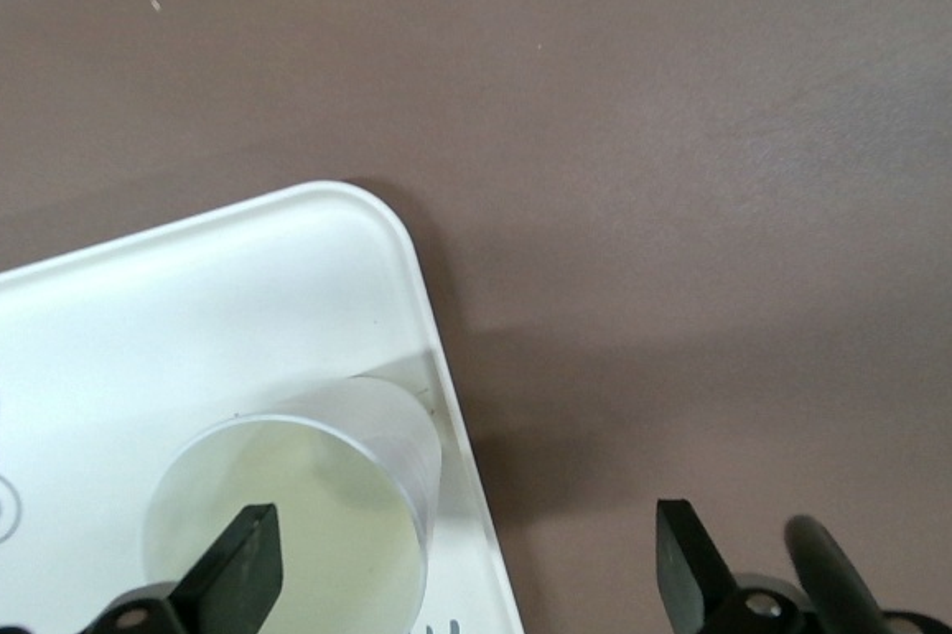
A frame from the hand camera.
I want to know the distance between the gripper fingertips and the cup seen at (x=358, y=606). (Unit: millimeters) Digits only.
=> 57
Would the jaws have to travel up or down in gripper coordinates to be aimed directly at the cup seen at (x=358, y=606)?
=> down
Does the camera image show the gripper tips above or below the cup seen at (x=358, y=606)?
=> above
